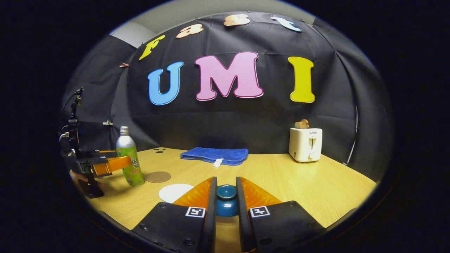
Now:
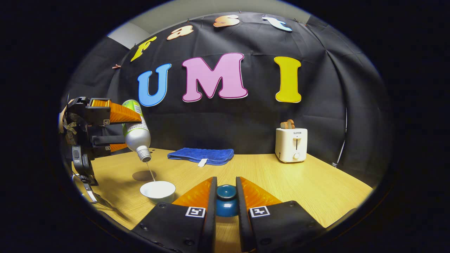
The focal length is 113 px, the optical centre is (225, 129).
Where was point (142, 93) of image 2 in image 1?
[152, 92]
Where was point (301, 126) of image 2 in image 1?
[315, 126]
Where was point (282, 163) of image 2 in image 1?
[297, 162]
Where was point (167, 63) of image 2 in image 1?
[179, 61]
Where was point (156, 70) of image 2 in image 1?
[168, 68]
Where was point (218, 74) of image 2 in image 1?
[233, 73]
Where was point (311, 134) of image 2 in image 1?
[325, 133]
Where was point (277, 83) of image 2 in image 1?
[292, 82]
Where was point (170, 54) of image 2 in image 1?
[181, 52]
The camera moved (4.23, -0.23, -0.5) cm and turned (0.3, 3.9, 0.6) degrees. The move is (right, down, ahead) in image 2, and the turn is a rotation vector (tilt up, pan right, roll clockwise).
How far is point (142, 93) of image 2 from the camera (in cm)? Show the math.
Match in image 1: (152, 92)
Lens distortion: too large to triangulate
Depth by eye ≈ 72.3 cm
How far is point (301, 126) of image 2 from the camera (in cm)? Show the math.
Match in image 1: (315, 126)
Lens distortion: too large to triangulate
Depth by eye ≈ 53.0 cm
